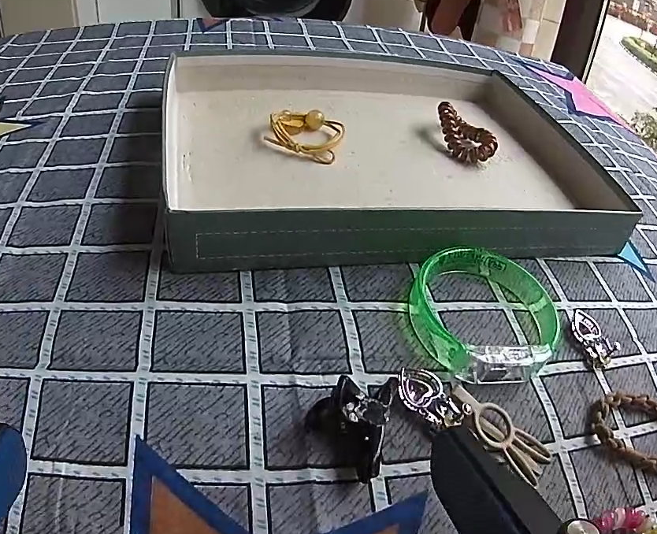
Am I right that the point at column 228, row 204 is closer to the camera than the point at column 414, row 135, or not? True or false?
True.

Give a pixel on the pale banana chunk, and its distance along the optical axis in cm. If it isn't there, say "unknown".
unknown

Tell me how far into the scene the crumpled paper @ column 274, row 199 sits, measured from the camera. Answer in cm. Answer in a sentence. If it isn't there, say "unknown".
unknown

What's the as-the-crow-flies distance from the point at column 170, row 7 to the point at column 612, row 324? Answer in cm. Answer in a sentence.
Measured point to point, the point at column 170, row 7 and the point at column 612, row 324 are 150.5 cm apart.

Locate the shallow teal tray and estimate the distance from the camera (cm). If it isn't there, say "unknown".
column 395, row 242, 23.3 cm

